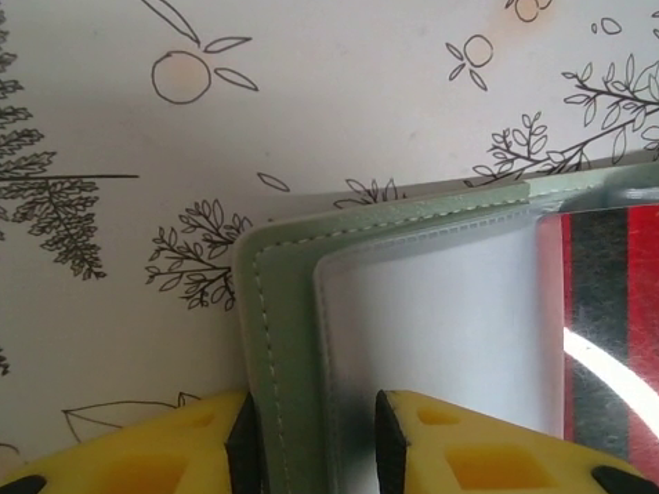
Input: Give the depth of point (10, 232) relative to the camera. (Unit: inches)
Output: About 2.9 in
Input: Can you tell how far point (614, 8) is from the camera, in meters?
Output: About 0.103 m
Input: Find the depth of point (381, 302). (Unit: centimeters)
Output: About 9.5 cm
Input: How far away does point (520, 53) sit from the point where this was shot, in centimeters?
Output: About 9.8 cm
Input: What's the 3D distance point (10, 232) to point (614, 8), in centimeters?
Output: About 11.4 cm
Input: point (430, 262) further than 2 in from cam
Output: Yes
